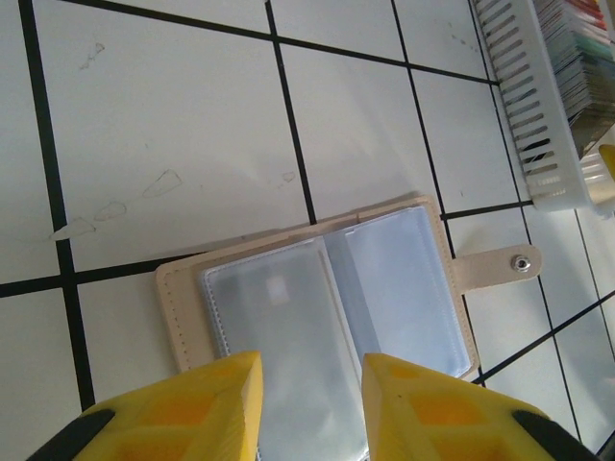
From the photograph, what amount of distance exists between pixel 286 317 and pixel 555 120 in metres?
0.249

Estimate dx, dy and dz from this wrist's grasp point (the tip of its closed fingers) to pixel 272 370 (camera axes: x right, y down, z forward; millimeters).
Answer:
(-14, 19, 52)

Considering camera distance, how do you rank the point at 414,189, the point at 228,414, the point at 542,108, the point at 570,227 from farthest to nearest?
the point at 570,227, the point at 542,108, the point at 414,189, the point at 228,414

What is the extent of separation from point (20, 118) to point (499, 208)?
27.7 centimetres

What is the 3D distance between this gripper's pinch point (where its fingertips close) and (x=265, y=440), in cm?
6.6

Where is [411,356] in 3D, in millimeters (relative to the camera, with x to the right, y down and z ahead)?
(52, 61, 187)

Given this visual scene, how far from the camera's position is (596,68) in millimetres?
272

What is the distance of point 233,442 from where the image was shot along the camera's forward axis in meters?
0.062

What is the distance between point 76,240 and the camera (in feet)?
0.402

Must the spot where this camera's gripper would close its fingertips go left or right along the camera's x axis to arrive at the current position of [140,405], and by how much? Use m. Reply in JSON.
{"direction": "left", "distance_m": 0.030}

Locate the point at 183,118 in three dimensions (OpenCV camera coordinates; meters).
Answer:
(-0.049, -0.045, 0.151)

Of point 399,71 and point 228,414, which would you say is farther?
point 399,71

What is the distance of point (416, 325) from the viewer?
193 millimetres

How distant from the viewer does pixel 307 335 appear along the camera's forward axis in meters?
0.156

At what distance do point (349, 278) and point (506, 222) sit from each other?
0.165 m

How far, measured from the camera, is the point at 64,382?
0.114m

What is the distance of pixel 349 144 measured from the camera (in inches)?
7.87

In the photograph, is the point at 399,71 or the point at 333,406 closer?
the point at 333,406

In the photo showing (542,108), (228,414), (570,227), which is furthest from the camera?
(570,227)

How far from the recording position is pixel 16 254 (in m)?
0.113

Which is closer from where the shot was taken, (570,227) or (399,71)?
(399,71)

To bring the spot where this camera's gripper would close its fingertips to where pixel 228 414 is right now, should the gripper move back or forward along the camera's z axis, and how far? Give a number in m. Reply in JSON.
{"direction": "back", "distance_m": 0.031}

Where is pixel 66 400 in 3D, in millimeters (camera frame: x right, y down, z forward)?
(-72, 51, 114)

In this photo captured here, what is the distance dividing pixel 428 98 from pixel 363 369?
8.25 inches

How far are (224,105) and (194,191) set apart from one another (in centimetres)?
4.2

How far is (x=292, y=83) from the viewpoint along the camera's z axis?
0.609ft

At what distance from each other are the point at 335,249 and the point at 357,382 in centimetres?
6.0
